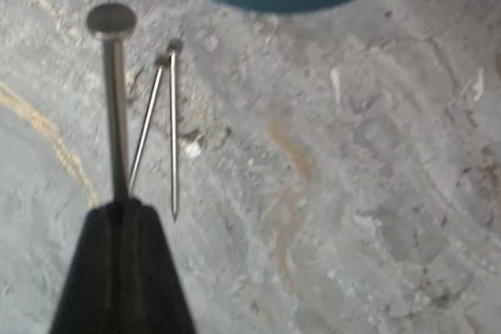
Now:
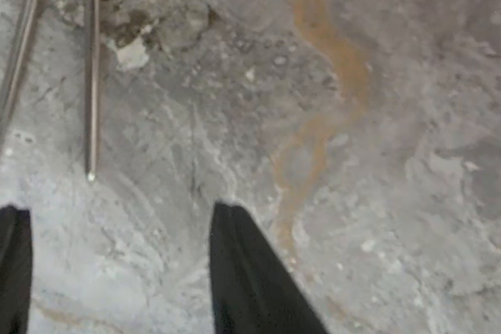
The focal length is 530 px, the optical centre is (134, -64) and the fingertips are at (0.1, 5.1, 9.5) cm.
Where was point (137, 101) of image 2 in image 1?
[196, 174]
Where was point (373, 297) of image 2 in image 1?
[342, 314]
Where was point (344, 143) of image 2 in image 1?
[305, 204]
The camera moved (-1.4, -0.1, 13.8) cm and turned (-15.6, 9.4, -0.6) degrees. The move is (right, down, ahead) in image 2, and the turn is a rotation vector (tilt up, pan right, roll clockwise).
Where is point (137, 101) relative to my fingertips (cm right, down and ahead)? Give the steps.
Same point in image 1: (196, 174)
Lens distortion: small, but non-square pixels can throw off triangulation
Depth by eye ≈ 11.0 cm
Right of the camera ≈ 0.1 cm
Down from the camera ≈ 3.2 cm
From the fingertips = (right, down, depth) - fingertips = (0.1, 3.2, 11.0) - (0.1, 5.1, 9.5) = (0.0, -1.9, 1.5) cm
Between the fingers? no
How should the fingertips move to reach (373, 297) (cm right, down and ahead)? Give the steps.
Same point in image 1: (342, 314)
Lens distortion: small
Corrected for the turn = (342, 314) rotated by (15.6, -9.4, 0.6) degrees = (224, 118)
Disparity in y = 118 - 297 = -179 px
Pixels from centre = 118 - (-64) = 182 px
Depth = (focal length × move down - pixels from centre × move ahead) / disparity = (530 × (-0.1) - 182 × 13.8) / (-179) = (-53 - 2511.6) / (-179) = -2564.6 / (-179) = 14.3 cm
Right of the camera ≈ 6.5 cm
Down from the camera ≈ 9.1 cm
From the fingertips = (right, down, depth) - fingertips = (6.5, 9.1, 14.3) - (0.1, 5.1, 9.5) = (6.4, 4.0, 4.8) cm
Between the fingers? no
